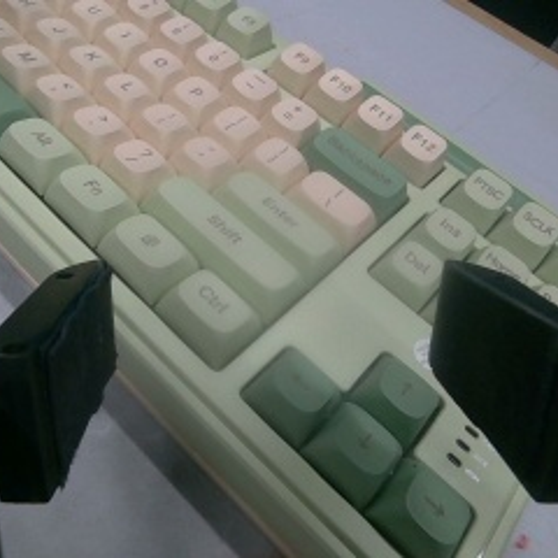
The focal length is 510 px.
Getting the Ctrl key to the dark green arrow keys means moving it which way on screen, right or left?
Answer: right
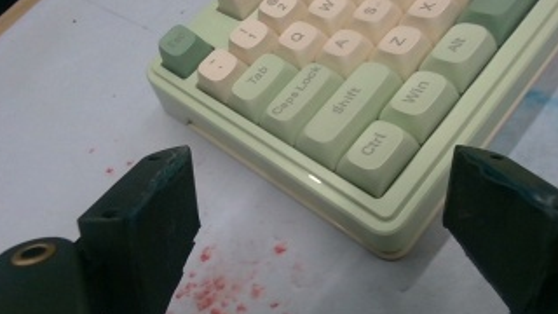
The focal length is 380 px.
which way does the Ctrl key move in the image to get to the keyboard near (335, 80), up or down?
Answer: up
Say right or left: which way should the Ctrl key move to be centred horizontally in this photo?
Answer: left
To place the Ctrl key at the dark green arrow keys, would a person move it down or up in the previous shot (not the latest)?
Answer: down
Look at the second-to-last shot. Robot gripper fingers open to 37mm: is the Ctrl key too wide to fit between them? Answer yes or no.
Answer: no
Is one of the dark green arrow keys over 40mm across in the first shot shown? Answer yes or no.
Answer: no
